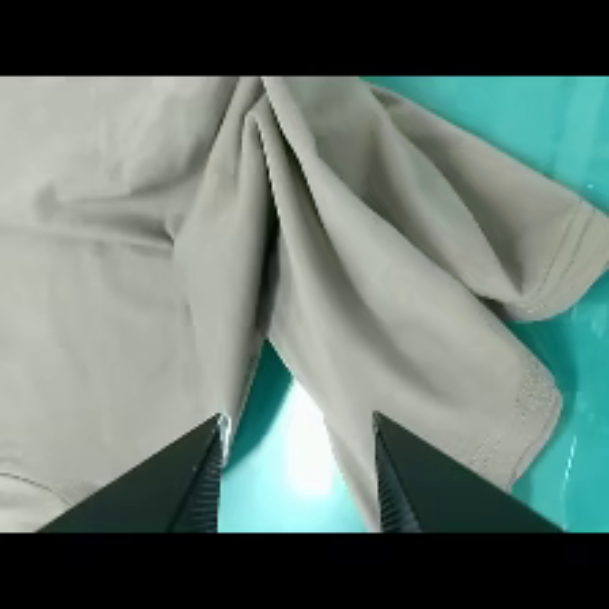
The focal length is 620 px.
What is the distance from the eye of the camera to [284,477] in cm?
38.0

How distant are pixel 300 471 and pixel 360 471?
0.043m

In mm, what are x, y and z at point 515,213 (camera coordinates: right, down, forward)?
(119, -59, 296)

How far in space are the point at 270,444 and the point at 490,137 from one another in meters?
0.211

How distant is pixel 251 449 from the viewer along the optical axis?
389mm

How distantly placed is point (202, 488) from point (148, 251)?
0.294m

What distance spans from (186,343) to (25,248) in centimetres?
14.5

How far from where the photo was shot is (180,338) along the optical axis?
408mm

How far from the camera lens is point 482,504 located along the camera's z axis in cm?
11.1

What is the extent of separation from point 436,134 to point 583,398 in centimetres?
14.7

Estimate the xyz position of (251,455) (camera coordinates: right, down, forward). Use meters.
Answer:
(-0.008, 0.073, 0.389)

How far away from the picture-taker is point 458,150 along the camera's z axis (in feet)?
1.002

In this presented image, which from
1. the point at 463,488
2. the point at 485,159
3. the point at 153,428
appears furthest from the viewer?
the point at 153,428

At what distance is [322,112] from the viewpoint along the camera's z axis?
1.030ft

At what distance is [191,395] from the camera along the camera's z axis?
405mm

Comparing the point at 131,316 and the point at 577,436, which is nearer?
the point at 577,436

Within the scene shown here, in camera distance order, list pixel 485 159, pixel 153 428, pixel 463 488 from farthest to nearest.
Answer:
pixel 153 428
pixel 485 159
pixel 463 488

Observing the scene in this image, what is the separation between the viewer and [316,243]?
12.78 inches

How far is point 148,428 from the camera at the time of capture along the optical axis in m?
0.423

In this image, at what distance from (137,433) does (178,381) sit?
5.0cm

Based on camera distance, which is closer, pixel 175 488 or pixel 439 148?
pixel 175 488

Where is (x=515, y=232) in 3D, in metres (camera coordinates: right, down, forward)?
(0.119, -0.051, 0.297)
